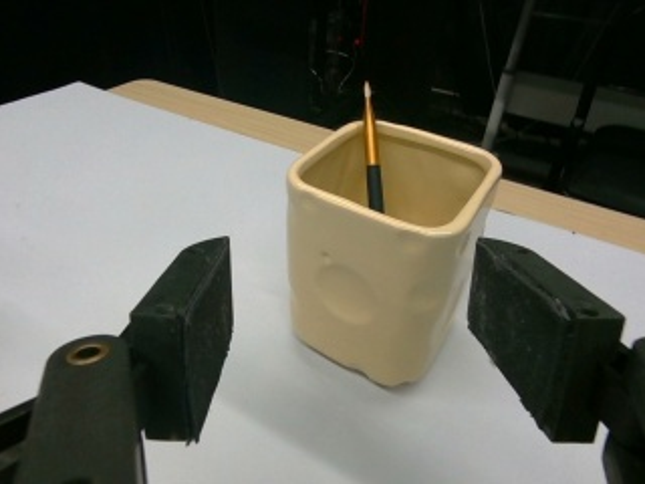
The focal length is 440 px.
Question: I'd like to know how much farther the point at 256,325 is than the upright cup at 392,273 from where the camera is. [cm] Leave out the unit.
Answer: 8.7

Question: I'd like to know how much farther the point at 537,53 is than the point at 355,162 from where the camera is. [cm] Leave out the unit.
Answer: 120.6

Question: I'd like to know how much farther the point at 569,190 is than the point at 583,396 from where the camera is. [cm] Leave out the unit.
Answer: 79.0

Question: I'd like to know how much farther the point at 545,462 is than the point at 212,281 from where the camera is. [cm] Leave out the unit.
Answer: 12.7

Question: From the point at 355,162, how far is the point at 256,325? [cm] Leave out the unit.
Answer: 11.3

